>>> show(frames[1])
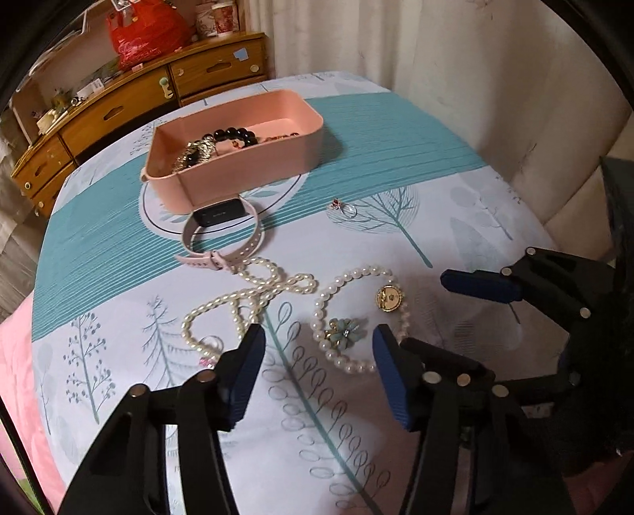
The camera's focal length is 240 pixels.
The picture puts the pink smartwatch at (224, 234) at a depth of 19.1 cm.
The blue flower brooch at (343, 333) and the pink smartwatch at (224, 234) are 12.3 cm apart.
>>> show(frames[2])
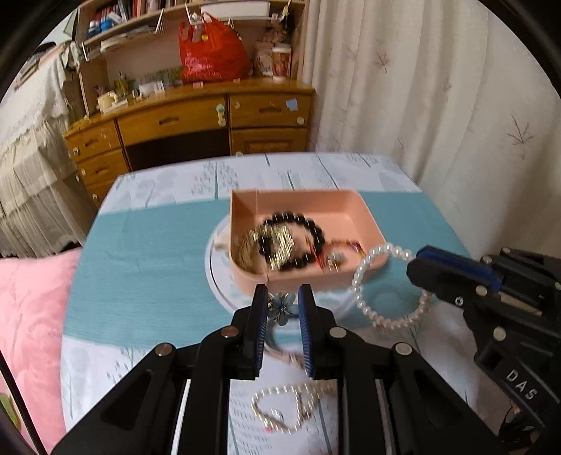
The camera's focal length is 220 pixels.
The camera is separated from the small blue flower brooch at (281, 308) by 12.6 cm.
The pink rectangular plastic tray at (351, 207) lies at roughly 30.1 cm from the camera.
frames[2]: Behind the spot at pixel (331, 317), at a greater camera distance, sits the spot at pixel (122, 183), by 25.9 cm.
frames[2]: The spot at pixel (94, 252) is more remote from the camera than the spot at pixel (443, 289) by 15.7 cm.
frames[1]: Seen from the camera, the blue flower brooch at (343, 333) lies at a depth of 15.6 cm.
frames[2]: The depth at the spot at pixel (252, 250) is 25.9 cm.
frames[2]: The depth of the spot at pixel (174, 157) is 85.5 cm.
